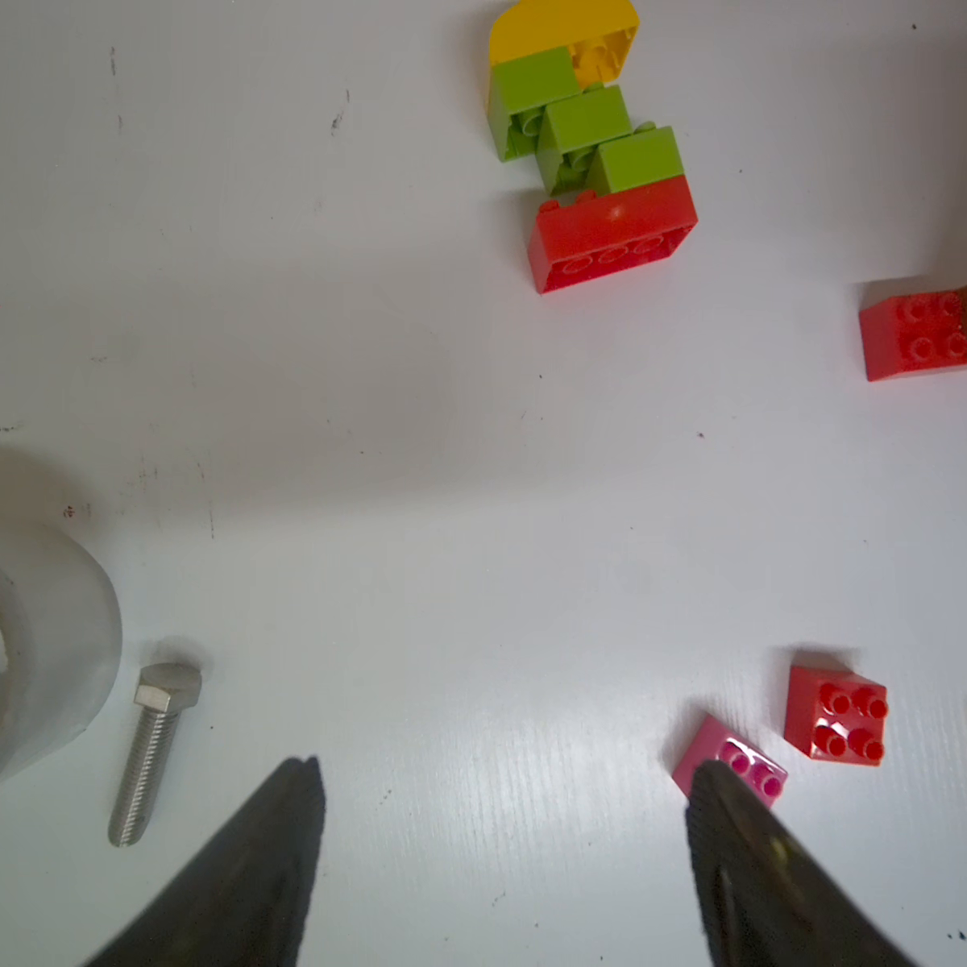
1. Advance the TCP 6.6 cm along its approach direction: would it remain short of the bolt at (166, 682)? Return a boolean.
True
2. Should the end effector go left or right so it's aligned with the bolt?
Left for the bolt.
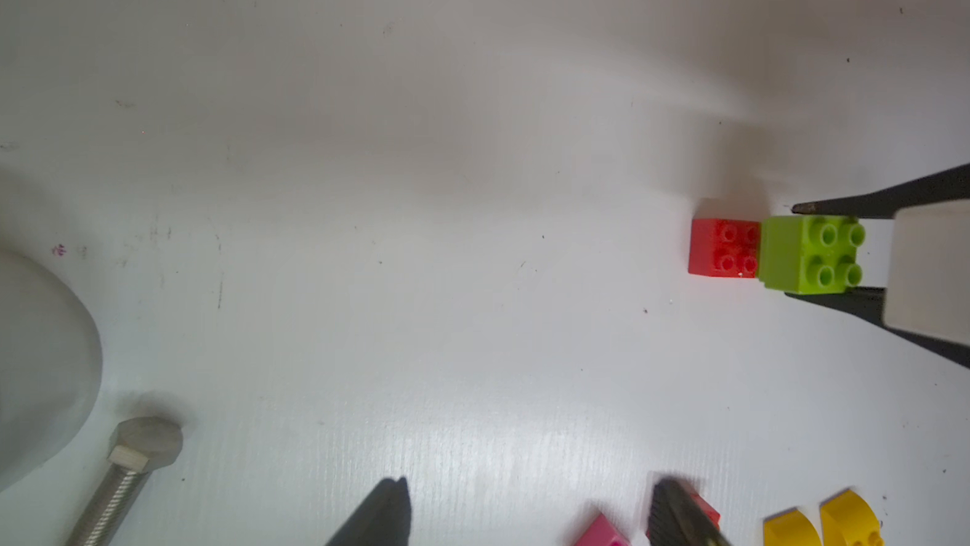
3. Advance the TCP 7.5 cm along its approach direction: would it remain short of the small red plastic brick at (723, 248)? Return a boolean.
True
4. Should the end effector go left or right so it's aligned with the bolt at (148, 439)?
Left for the bolt at (148, 439).
